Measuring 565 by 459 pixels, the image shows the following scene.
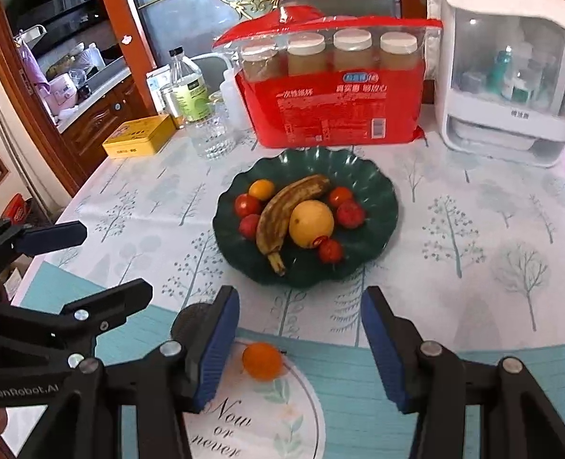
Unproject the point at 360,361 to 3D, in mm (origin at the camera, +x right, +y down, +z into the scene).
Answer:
(74, 131, 257)

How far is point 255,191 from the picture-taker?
1.311 feet

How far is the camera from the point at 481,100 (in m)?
0.31

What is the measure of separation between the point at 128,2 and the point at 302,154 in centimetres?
59.8

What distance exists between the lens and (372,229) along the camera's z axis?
0.34 meters

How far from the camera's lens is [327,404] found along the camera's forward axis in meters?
0.24

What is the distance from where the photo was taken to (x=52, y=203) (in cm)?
126.9

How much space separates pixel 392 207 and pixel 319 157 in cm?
14.9

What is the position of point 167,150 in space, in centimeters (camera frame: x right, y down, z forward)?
(-25.7, -17.3, 59.3)

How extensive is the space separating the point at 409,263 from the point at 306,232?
0.13 m

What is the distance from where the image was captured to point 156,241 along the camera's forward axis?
1.371 ft

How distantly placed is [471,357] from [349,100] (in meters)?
0.38

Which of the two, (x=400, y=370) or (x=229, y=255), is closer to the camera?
(x=400, y=370)

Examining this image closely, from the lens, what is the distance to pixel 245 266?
1.089 feet

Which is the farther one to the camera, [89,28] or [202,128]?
[89,28]

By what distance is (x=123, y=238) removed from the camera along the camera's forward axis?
438 millimetres

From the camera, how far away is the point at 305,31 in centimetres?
33.4

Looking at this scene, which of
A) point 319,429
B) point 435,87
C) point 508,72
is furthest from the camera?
point 435,87

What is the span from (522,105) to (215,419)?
1.843 ft

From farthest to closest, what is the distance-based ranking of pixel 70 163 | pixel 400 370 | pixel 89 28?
pixel 89 28, pixel 70 163, pixel 400 370

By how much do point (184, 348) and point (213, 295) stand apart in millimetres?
271

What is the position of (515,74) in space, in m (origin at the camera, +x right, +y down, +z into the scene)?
(0.337, -0.223, 0.273)
